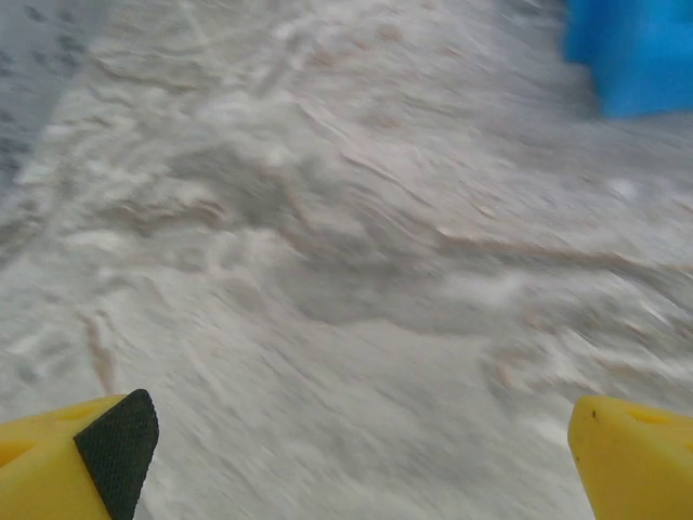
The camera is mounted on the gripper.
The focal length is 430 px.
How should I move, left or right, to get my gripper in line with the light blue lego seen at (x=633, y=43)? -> right
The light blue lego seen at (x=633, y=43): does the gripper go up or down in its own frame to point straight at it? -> up
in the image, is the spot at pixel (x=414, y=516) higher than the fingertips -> no
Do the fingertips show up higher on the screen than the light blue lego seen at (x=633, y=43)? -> no
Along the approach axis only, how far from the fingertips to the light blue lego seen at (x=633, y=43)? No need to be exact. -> 12 centimeters
